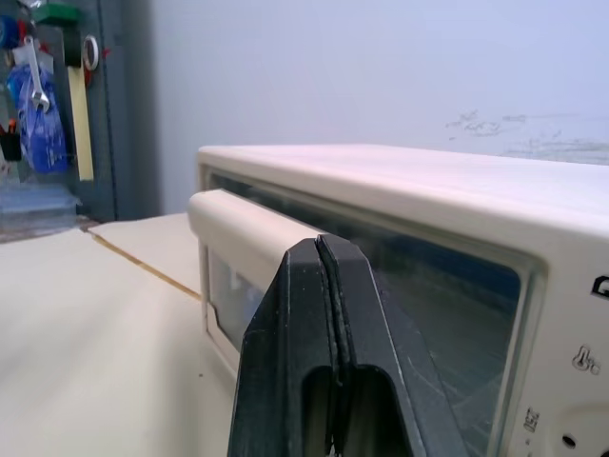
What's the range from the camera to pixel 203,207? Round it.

Close to 21 cm.

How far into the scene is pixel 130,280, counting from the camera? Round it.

50 cm or so.

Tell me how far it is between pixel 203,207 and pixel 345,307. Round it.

My estimate is 16 cm.

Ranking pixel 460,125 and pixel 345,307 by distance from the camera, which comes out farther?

Pixel 460,125 is the farther one.

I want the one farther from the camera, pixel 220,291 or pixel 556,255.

That's pixel 220,291.

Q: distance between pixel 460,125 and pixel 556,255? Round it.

My estimate is 50 cm.

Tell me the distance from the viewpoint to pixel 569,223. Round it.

11 cm from the camera.

